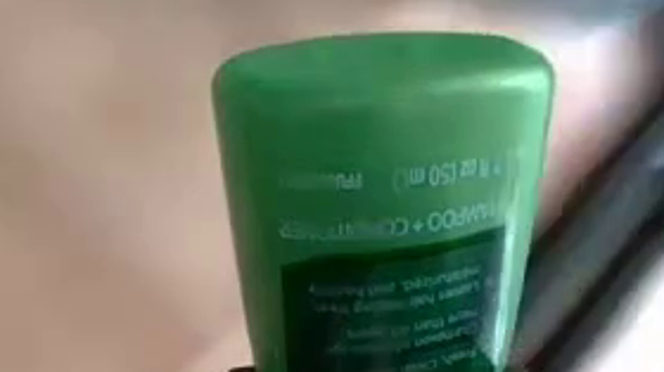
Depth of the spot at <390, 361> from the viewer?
8.9 cm
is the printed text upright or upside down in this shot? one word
upside-down
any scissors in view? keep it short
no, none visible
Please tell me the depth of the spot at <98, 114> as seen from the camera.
22.9 cm
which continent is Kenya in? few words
Africa
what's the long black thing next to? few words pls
the green bottle
